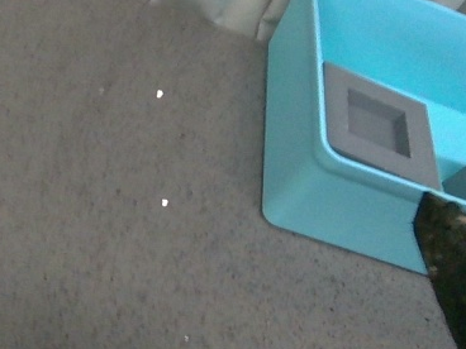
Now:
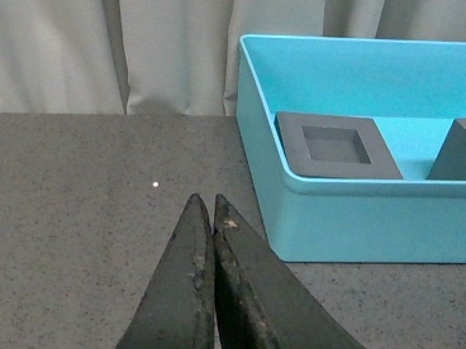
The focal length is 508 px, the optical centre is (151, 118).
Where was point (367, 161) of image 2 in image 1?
[407, 153]
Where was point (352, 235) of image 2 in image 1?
[357, 225]
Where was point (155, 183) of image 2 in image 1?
[159, 92]
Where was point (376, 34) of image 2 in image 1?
[460, 6]
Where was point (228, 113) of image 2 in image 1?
[260, 36]
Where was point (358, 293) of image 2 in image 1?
[337, 283]
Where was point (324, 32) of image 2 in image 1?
out of view
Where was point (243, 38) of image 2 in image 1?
out of view
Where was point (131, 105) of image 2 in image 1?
out of view
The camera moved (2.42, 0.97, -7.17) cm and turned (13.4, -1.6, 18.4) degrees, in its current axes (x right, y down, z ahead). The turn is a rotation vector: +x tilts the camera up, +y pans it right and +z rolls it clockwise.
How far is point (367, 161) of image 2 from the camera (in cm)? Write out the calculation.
In image 1: (407, 153)
Lens distortion: small
Without the rotation = (407, 153) rotated by (-13.4, 1.6, -18.4) degrees = (449, 185)
Shift in x = 449 - 367 = 82 px
Pixels from centre = 449 - 151 = 298 px
Depth = (focal length * move right - pixels from centre * move ahead) / shift = (508 * 2.42 - 298 * (-7.17)) / 82 = (1229.36 - (-2136.66)) / 82 = 3366.02 / 82 = 41.0 cm
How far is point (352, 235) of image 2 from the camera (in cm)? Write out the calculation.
In image 1: (357, 225)
Lens distortion: small
Without the rotation = (357, 225) rotated by (-13.4, 1.6, -18.4) degrees = (433, 276)
Shift in x = 433 - 352 = 81 px
Pixels from centre = 433 - 151 = 282 px
Depth = (focal length * move right - pixels from centre * move ahead) / shift = (508 * 2.42 - 282 * (-7.17)) / 81 = (1229.36 - (-2021.94)) / 81 = 3251.3 / 81 = 40.1 cm
